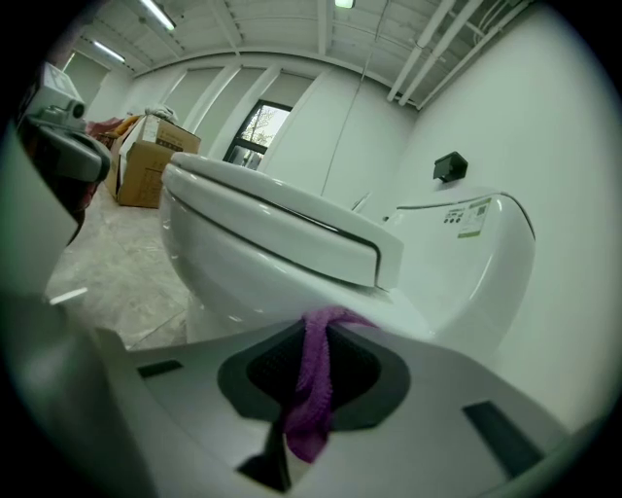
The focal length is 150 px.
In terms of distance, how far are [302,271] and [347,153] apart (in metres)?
1.921

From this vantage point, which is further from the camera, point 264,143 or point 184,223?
point 264,143

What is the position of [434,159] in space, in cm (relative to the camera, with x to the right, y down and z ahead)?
(89.0, -66.4, 81.7)

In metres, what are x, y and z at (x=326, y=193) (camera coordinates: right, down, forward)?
(0.119, -0.646, 1.670)

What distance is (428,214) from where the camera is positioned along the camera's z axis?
0.966ft

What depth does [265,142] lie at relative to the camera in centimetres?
184.4

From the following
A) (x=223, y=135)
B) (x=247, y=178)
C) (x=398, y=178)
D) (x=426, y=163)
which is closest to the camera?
(x=247, y=178)

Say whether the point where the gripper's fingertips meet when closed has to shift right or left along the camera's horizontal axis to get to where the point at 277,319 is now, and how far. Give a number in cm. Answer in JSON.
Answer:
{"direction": "left", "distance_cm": 2.8}

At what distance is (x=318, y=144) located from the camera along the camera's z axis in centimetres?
159.1

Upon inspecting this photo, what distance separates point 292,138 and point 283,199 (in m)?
1.997

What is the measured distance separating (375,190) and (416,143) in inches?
28.55

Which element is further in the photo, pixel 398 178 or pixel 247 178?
pixel 398 178

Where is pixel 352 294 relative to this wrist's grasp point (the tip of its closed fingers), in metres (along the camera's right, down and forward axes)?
(0.041, -0.010, 0.025)

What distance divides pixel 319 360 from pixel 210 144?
2789 mm

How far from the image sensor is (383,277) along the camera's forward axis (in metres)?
0.148

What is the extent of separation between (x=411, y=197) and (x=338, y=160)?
1.026m

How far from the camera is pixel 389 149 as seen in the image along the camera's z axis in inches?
61.00

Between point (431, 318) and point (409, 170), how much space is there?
1.551 m

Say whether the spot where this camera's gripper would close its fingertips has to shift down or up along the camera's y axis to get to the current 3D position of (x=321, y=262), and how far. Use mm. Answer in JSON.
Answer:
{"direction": "up", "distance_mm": 40}

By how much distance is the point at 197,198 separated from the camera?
12.6 cm

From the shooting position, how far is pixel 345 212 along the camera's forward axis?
0.425ft

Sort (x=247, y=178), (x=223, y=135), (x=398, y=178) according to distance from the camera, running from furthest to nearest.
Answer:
(x=223, y=135), (x=398, y=178), (x=247, y=178)

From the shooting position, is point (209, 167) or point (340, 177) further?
point (340, 177)

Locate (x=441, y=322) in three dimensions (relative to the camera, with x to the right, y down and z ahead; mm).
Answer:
(142, 85, 125)

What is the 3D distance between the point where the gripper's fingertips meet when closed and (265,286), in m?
0.045

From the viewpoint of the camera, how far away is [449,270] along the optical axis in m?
0.164

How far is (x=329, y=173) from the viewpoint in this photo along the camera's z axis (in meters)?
1.637
